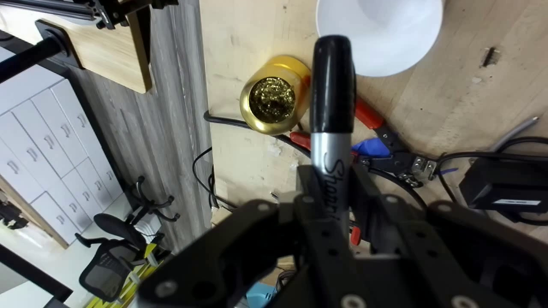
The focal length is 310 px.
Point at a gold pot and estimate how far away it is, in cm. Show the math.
Position in the image: (275, 97)
Endpoints: (253, 129), (300, 61)
Size in pixels = sqrt((300 - 253)^2 + (129 - 61)^2) = 83 px
Physical size ≈ 8.5 cm
Distance = focal length * physical size / size in pixels = 310 * 8.5 / 83 = 31.7 cm
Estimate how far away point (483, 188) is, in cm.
26.8
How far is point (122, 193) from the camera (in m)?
3.954
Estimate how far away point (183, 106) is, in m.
2.228
